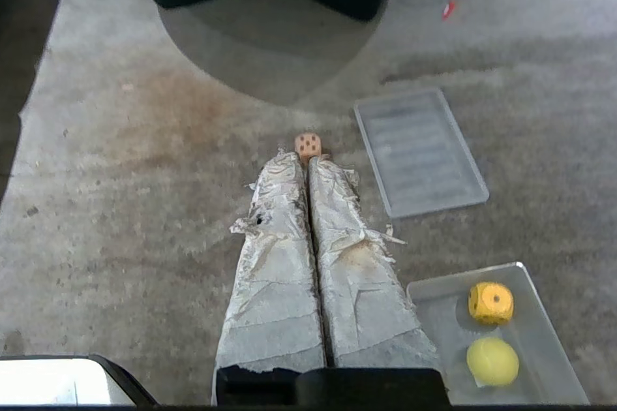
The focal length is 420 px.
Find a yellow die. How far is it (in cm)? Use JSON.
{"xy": [491, 303], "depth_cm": 61.2}
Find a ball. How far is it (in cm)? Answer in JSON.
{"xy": [492, 361], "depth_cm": 57.0}
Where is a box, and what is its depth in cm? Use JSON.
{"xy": [546, 342], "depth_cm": 57.7}
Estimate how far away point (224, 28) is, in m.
1.043
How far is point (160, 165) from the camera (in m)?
0.857
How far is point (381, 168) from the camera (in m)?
0.801
